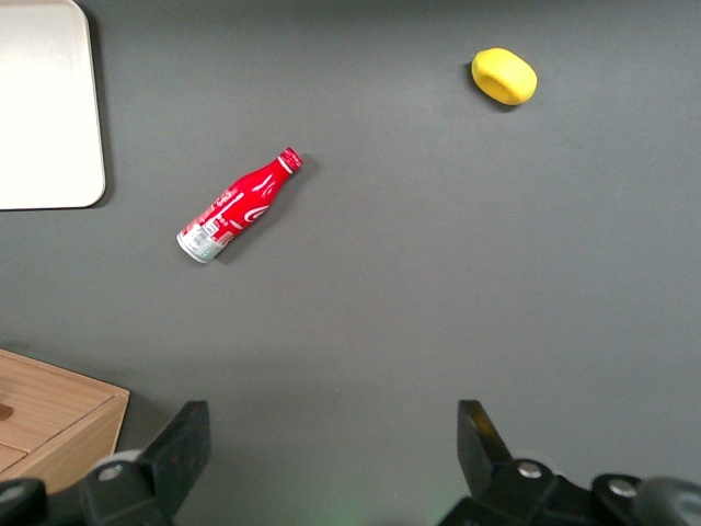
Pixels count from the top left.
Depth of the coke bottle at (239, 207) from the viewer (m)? 0.525 m.
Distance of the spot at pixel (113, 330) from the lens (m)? 0.594 m.
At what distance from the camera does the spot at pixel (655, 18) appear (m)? 0.531 m.
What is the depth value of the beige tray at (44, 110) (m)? 0.561 m.
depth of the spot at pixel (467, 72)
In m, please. 0.545 m.
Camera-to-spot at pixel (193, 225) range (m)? 0.542 m.
